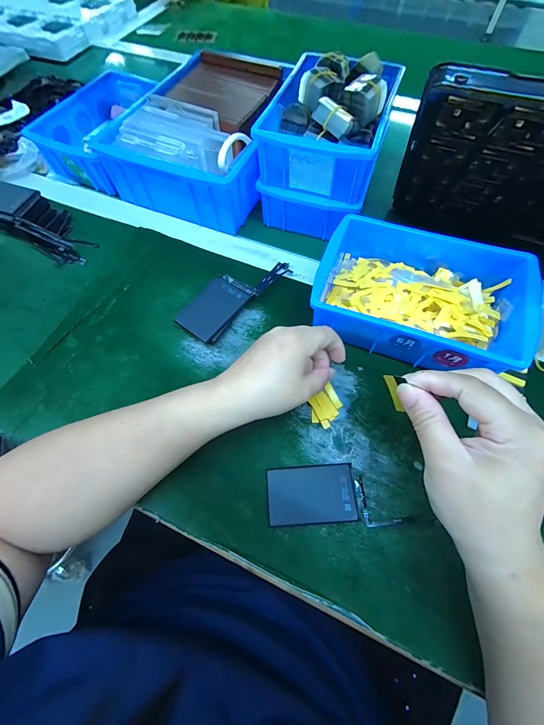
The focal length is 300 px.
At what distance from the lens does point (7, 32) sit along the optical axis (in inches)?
27.30

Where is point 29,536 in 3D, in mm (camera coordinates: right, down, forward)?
(-173, 124, 215)

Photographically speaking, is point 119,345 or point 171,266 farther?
point 171,266

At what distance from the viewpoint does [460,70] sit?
204mm

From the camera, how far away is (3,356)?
337 millimetres

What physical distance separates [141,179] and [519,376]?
0.509m

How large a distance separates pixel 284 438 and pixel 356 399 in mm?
85

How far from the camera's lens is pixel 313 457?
28.5 centimetres

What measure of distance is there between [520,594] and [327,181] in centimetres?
37.6

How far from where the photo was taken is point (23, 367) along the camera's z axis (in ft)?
1.081

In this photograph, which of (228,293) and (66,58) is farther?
(66,58)

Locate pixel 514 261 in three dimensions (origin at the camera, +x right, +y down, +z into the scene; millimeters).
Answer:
(251, -104, 312)

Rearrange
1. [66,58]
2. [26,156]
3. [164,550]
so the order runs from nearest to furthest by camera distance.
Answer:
[164,550] → [26,156] → [66,58]

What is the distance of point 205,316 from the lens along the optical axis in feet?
1.107

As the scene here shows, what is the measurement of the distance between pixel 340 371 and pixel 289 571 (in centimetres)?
18.8

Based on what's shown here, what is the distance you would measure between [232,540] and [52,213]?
18.61 inches

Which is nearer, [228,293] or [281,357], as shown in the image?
[281,357]

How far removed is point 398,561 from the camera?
249 mm

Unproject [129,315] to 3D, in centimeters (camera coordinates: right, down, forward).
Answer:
(-17.0, -5.6, 36.0)

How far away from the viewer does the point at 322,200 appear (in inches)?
14.12

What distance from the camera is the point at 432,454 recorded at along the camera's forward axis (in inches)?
6.97

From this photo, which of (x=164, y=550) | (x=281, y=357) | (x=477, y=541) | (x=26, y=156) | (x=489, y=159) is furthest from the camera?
(x=26, y=156)

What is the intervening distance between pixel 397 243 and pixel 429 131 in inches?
4.24
